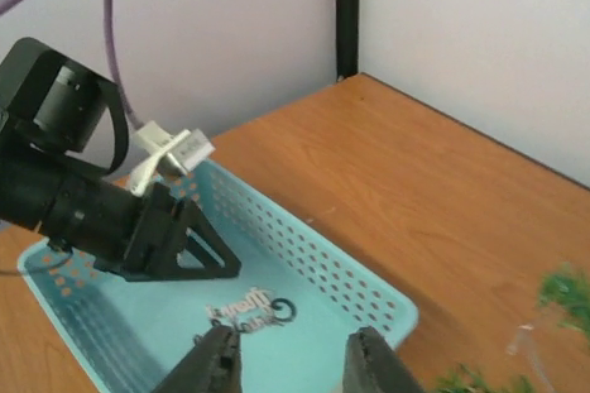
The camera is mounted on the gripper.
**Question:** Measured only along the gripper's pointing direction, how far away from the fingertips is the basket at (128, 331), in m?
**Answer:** 0.277 m

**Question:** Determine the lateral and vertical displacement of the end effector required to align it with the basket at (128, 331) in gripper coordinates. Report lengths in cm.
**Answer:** left by 16.1 cm; down by 27.5 cm

